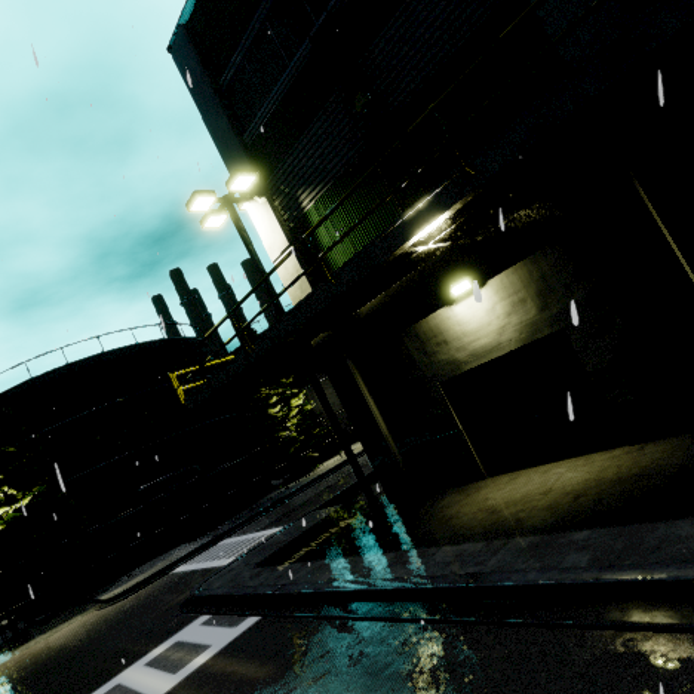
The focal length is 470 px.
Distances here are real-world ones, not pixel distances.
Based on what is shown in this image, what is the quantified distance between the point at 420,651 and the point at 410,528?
13.5ft

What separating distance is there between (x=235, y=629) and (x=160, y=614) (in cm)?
541

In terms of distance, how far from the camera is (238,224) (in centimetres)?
1359

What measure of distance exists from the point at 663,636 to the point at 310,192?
11.0 m

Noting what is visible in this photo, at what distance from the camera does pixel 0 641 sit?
21405mm

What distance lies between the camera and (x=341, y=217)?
11.9 metres

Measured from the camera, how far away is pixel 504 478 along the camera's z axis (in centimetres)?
1043

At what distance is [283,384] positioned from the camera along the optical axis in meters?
37.6

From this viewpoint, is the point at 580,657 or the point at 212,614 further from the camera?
the point at 212,614

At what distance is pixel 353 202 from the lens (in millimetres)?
11605

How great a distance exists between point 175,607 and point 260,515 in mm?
10589

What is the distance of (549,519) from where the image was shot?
24.0ft

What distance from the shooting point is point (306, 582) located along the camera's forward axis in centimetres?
938

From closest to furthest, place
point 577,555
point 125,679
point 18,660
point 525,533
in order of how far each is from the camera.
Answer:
point 577,555 < point 525,533 < point 125,679 < point 18,660

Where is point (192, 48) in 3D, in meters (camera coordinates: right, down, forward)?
(-4.56, -8.60, 13.75)

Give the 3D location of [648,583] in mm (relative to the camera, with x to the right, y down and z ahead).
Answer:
(2929, 2337, 4871)

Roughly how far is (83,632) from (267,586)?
407 inches

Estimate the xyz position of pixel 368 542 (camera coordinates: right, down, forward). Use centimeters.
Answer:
(41, 425, 1021)

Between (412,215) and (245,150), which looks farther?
(245,150)

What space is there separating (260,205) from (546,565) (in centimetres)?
1112

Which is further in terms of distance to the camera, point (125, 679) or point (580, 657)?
point (125, 679)

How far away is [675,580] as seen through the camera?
4.72m

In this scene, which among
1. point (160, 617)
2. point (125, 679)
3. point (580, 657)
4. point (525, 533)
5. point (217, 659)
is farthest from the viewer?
point (160, 617)
